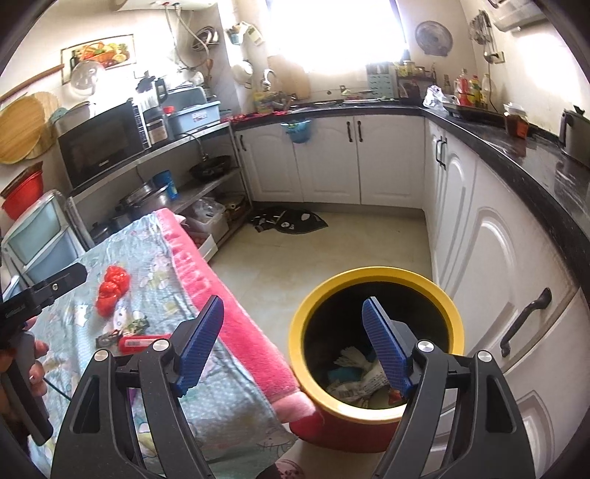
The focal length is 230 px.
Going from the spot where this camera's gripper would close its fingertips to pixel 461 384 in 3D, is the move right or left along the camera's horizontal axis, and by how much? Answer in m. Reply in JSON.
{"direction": "right", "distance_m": 0.061}

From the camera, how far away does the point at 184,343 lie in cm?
7.4

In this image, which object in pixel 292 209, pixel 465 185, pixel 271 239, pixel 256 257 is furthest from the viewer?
pixel 292 209

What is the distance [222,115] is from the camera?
1442mm

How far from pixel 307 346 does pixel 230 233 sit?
1.30 metres

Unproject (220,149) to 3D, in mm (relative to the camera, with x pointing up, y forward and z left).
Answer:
(713, 1575, 557)

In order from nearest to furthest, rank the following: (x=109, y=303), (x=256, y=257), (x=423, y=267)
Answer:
(x=109, y=303), (x=423, y=267), (x=256, y=257)

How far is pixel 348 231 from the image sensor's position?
54.99 inches

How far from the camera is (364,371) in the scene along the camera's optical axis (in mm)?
410

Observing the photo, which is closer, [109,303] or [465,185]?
[109,303]

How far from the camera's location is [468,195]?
1.438 feet

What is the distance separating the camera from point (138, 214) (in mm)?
987

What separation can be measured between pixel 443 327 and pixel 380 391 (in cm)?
19.0

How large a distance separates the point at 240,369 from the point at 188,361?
19.5 cm

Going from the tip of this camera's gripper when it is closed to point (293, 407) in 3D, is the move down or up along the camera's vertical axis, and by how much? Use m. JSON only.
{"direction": "down", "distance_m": 0.151}

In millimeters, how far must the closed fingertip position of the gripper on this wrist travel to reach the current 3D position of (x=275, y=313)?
912

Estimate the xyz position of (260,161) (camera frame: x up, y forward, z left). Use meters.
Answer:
(0.576, 1.535, 0.230)

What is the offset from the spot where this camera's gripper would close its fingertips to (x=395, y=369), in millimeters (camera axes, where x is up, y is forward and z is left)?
(-12, -59, -38)

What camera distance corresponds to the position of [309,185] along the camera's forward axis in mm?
1519

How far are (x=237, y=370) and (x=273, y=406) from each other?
0.203 ft

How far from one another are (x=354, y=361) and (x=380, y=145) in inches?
45.31

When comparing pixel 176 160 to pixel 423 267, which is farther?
pixel 176 160

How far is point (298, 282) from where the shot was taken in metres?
1.13

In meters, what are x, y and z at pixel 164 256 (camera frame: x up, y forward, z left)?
(-0.034, 0.460, 0.295)

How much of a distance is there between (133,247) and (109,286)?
245 millimetres

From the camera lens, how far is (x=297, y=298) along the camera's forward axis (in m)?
1.04

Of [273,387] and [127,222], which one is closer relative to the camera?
[273,387]
